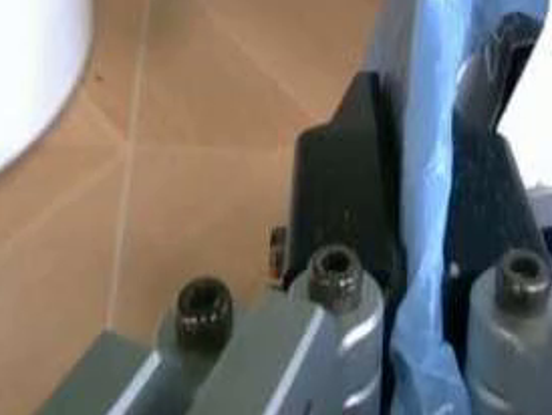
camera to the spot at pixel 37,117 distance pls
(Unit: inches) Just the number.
21.6
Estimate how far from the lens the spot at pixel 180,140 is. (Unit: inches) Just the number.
23.2
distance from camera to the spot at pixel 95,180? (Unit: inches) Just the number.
22.0
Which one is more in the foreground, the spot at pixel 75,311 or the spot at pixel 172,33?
spot at pixel 75,311
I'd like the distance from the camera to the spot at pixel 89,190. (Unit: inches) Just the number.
21.8
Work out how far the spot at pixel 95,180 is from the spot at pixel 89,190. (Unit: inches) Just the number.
0.4
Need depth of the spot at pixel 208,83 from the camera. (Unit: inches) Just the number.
24.5
